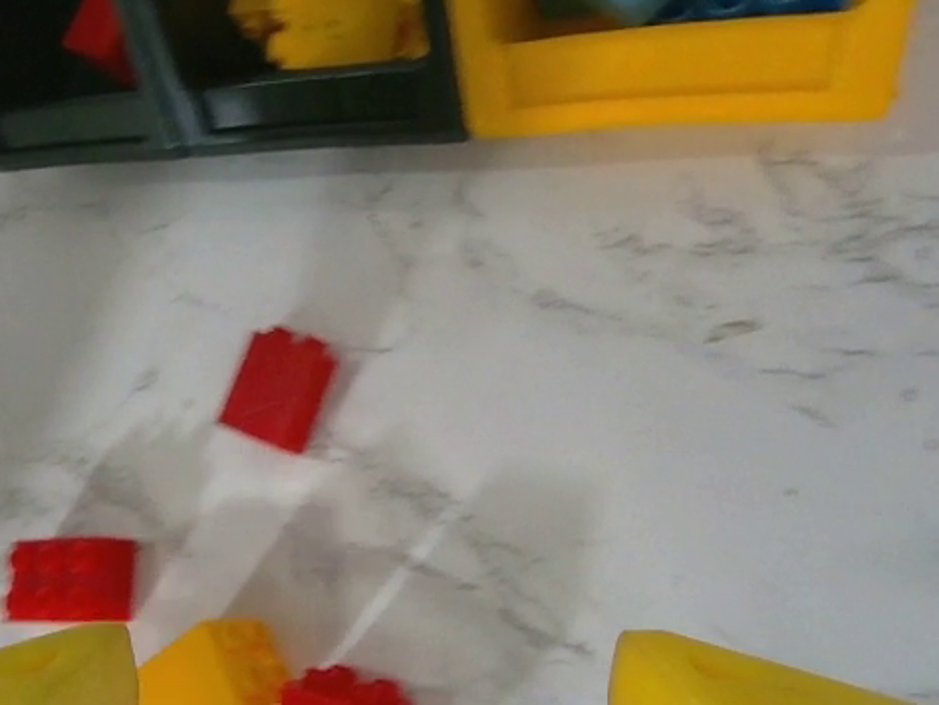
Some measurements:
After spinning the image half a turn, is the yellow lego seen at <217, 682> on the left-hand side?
no
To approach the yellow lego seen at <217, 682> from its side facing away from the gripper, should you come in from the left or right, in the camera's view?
left
